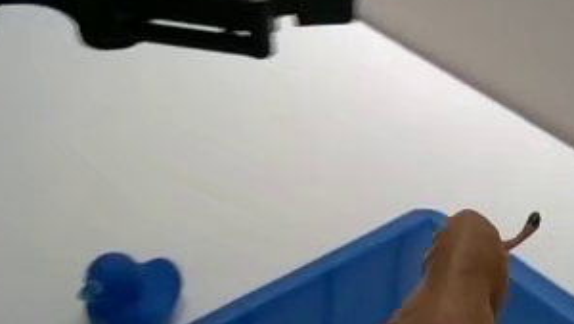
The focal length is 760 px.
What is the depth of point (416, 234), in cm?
38.4
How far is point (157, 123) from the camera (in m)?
0.560
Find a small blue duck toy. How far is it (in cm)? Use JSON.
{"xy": [131, 298], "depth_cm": 38.0}
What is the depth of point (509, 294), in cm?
35.7
